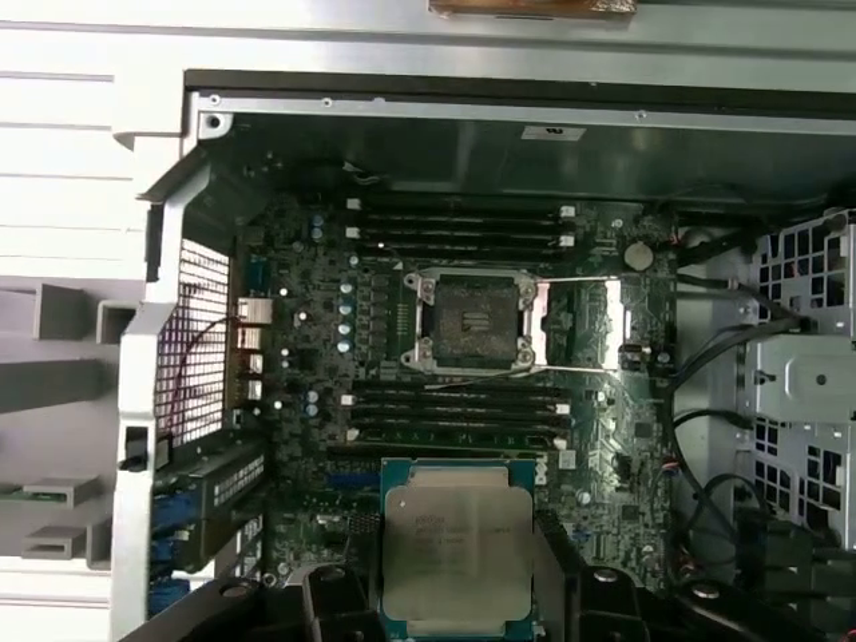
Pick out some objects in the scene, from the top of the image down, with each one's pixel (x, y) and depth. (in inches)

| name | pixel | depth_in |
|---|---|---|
| computer motherboard | [379, 327] | 14.6 |
| metal drive cage | [801, 450] | 13.1 |

